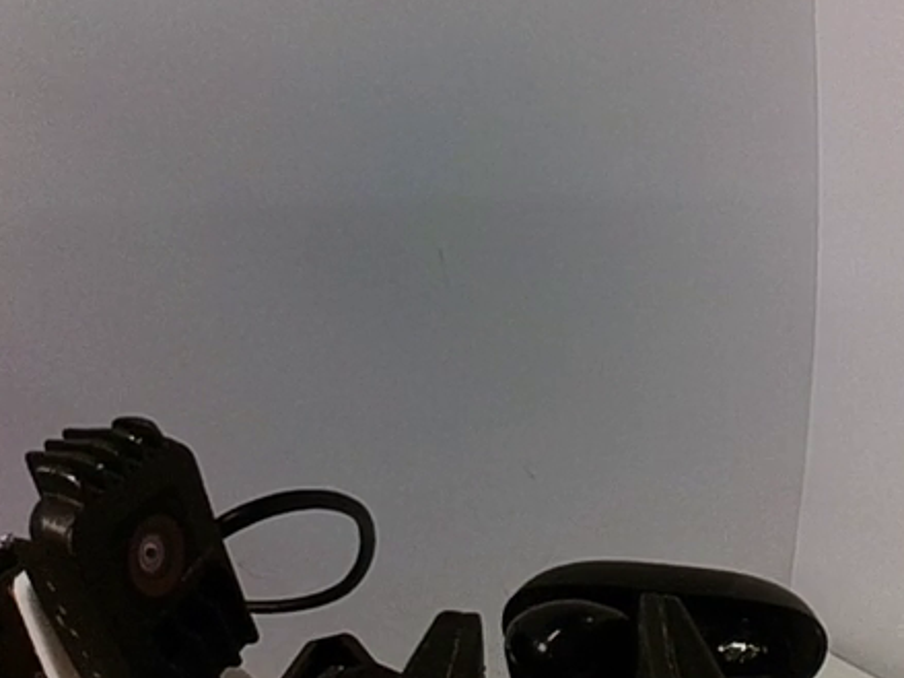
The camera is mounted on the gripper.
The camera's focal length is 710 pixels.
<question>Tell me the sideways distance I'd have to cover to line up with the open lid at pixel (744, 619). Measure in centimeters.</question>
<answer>3.0 to the right</answer>
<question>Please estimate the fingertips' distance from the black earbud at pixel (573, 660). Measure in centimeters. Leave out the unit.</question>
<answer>0.5</answer>
